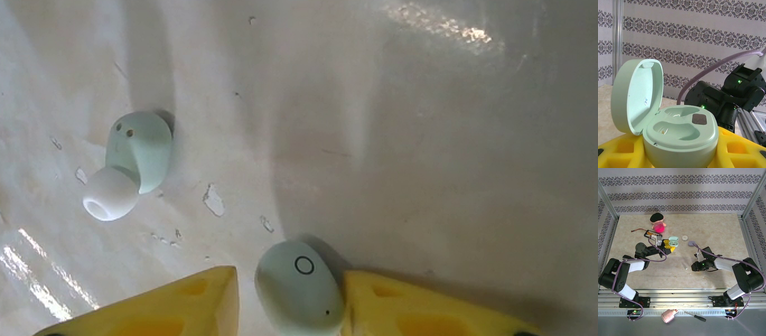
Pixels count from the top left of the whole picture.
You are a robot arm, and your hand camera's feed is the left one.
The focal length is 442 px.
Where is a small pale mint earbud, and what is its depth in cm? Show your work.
Location: (300, 300)
Opposite edges: (270, 322), (339, 290)
Span in the image = sqrt((339 - 270)^2 + (322 - 290)^2) = 76 px
Actual span ≈ 1.5 cm
Distance from the camera = focal length * actual span / span in the image = 442 * 1.5 / 76 = 8.7 cm
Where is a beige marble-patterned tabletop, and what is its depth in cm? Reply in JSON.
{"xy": [402, 73], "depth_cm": 8.1}
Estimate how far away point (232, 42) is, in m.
0.100
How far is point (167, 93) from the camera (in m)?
0.114
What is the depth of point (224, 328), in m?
0.076
